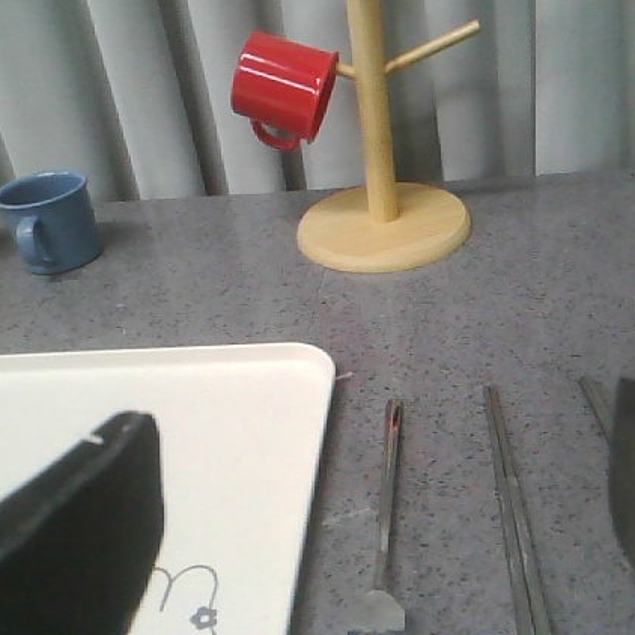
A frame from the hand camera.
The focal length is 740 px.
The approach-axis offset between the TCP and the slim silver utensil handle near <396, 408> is 10.8 inches.
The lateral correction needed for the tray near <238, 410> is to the left.
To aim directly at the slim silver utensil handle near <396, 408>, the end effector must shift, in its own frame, down.
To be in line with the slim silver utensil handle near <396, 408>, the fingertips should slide 0.3 inches right.
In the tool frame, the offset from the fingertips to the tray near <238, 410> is 3.4 inches left, 6.7 inches down and 11.2 inches forward.
